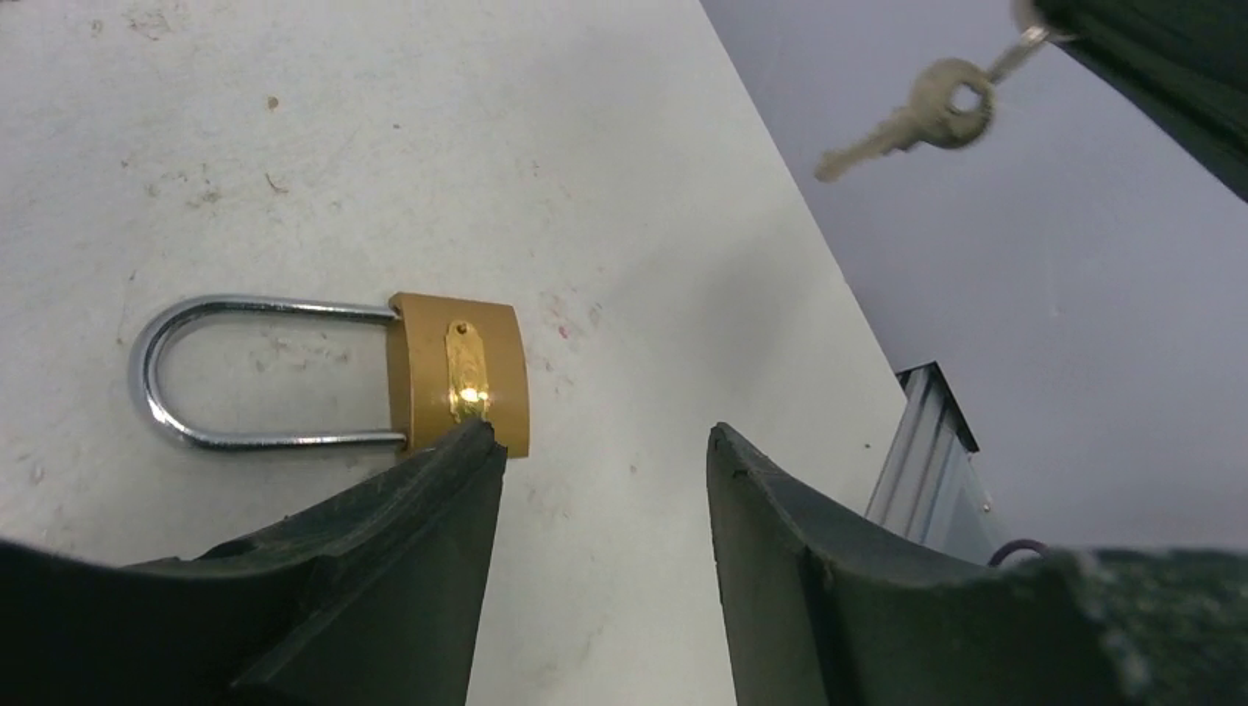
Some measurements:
Input: Before I pick it up, is the brass padlock at (452, 337) wider than 2 centimeters?
[a] No [b] Yes
Output: [b]
Input: Checking: how far is the brass padlock at (452, 337) from my camera right now?
[a] 8.4 centimeters [b] 21.3 centimeters [c] 13.4 centimeters
Output: [b]
